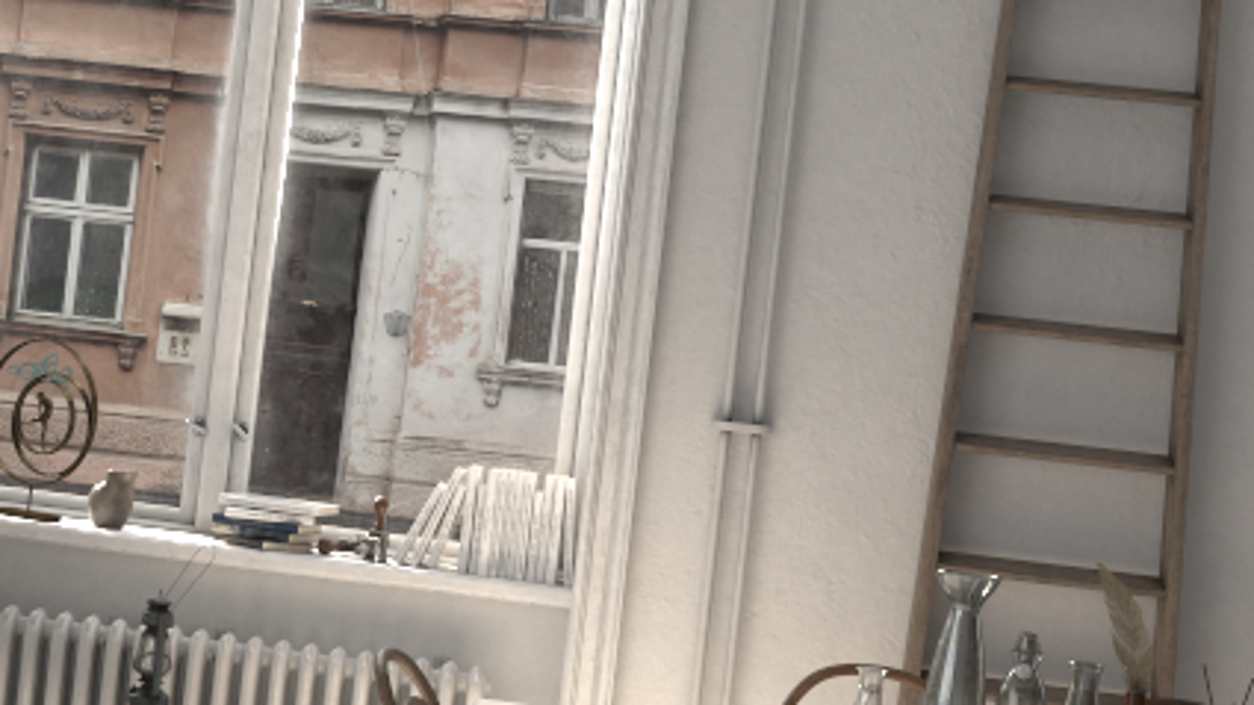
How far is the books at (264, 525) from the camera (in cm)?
611.8
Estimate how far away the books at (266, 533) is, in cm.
612.0
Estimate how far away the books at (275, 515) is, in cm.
610.6
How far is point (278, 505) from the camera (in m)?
6.114
